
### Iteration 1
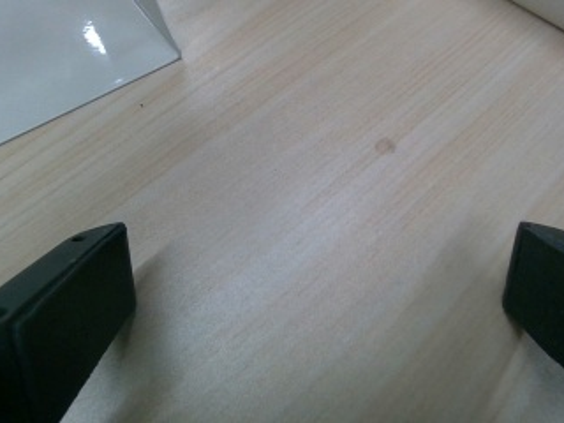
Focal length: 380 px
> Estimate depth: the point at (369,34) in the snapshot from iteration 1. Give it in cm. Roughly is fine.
It's 14 centimeters away.

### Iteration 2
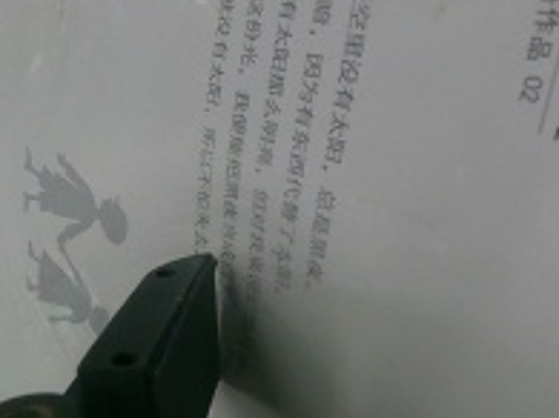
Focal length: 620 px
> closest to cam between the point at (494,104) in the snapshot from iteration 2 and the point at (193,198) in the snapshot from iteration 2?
the point at (494,104) in the snapshot from iteration 2
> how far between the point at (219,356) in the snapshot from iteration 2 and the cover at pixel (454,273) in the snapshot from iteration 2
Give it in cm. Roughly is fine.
approx 4 centimeters

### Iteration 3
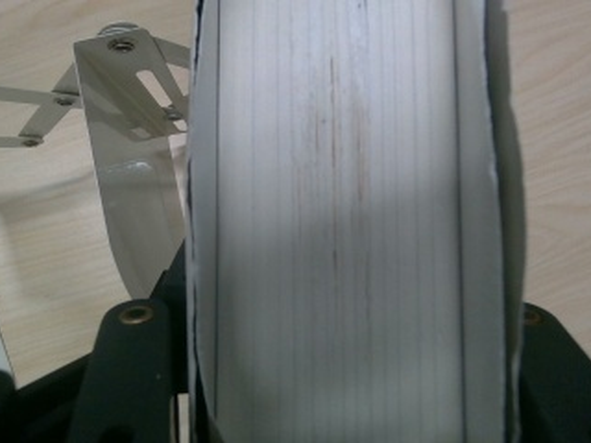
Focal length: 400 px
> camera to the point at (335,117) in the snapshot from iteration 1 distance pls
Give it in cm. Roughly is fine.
12 centimeters.
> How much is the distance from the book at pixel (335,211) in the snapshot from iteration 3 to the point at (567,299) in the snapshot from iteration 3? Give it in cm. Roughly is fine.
The distance is about 31 centimeters.
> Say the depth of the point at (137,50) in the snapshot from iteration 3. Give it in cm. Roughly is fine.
Estimated at 14 centimeters.
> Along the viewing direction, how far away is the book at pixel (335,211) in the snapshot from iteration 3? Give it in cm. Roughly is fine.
That's 7 centimeters.
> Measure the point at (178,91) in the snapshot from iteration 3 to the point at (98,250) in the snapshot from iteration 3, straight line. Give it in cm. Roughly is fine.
roughly 14 centimeters
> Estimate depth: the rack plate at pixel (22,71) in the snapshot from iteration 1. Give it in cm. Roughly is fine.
13 centimeters from the camera.
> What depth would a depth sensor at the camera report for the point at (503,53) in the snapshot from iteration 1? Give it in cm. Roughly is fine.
Roughly 14 centimeters.
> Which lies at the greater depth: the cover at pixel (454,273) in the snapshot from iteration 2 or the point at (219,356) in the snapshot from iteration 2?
The point at (219,356) in the snapshot from iteration 2, by depth.
